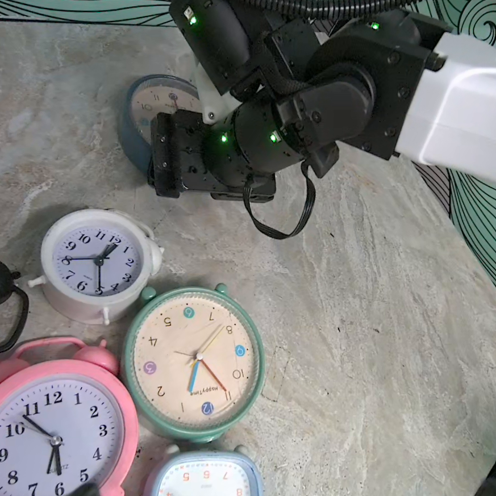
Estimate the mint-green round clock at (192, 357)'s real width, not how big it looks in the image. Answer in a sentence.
The width across the mint-green round clock at (192, 357) works out to 123 mm.

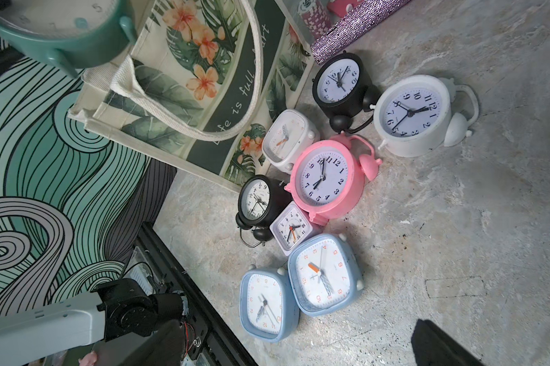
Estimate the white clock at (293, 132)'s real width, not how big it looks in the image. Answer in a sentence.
The width across the white clock at (293, 132) works out to 91 mm.

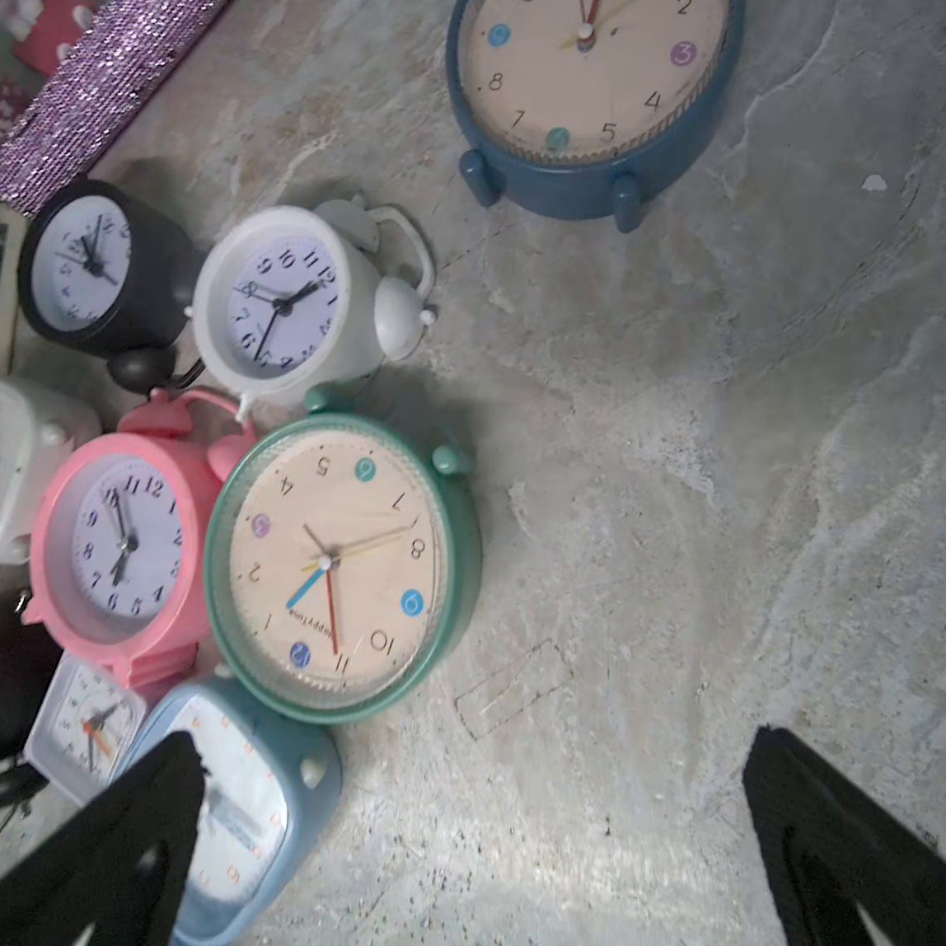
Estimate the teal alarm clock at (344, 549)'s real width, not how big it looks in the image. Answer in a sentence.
The width across the teal alarm clock at (344, 549) works out to 132 mm.

